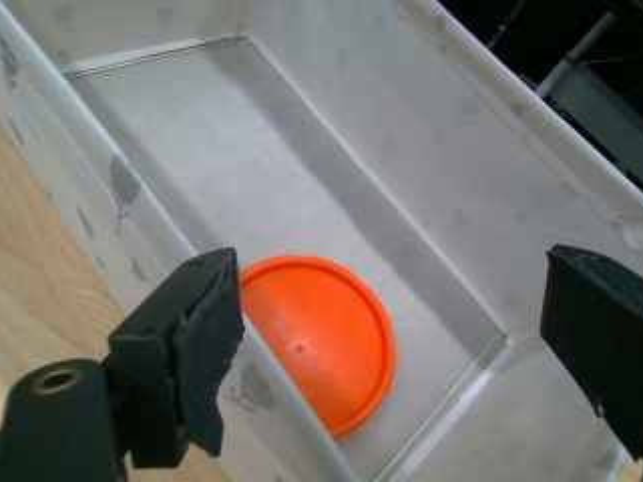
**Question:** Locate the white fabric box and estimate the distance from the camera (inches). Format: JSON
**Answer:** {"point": [493, 189], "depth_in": 14.5}

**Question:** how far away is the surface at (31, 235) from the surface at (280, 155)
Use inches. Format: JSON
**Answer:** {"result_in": 8.6}

